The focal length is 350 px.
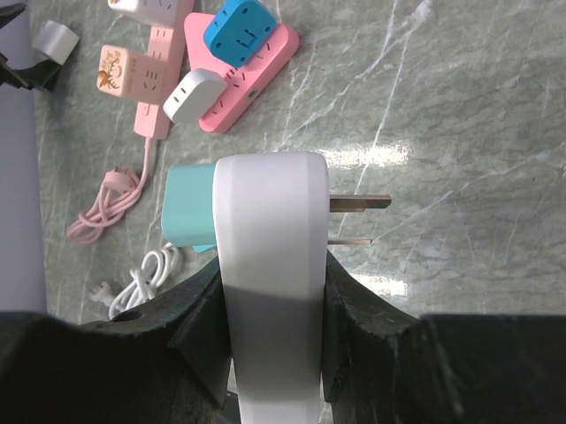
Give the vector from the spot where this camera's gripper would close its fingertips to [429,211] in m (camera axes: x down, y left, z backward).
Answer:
(-0.017, -0.136, -0.174)

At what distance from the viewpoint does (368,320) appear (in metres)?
0.071

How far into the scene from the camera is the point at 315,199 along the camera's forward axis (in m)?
0.096

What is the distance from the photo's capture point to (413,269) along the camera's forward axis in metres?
0.334

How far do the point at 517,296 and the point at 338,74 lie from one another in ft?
0.875

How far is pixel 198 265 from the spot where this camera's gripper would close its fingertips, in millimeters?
357

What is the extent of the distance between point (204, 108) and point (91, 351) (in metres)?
0.382

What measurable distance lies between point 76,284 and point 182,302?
686 mm

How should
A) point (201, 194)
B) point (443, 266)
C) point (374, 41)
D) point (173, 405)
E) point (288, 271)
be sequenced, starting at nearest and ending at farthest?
point (173, 405), point (288, 271), point (201, 194), point (443, 266), point (374, 41)

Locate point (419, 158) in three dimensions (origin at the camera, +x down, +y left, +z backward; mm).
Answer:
(-49, -122, -325)

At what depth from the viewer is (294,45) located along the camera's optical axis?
1.216 feet

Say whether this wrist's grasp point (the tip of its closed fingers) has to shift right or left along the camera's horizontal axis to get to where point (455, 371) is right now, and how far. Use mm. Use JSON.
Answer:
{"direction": "right", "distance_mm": 20}

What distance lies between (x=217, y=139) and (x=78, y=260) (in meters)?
0.398

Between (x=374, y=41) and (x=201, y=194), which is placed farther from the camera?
(x=374, y=41)

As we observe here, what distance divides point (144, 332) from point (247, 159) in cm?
5.9

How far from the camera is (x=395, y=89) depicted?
0.333 meters

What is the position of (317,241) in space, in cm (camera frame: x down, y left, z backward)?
(0.9, -0.8, -10.0)

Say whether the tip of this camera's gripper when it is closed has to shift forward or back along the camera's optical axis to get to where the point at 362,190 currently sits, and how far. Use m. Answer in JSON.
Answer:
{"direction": "forward", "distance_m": 0.204}

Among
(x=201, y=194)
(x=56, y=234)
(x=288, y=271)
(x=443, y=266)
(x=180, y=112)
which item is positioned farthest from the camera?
(x=56, y=234)

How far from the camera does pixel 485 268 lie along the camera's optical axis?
30.2 cm

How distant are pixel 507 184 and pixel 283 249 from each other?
0.268 meters

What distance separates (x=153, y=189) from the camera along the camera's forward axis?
0.520m

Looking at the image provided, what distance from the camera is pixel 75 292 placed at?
0.651 m

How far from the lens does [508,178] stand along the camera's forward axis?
0.290m

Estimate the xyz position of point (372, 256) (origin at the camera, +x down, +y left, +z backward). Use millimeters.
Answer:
(47, -85, -353)

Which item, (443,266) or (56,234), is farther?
(56,234)

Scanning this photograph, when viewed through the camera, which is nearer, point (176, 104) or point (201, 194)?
point (201, 194)
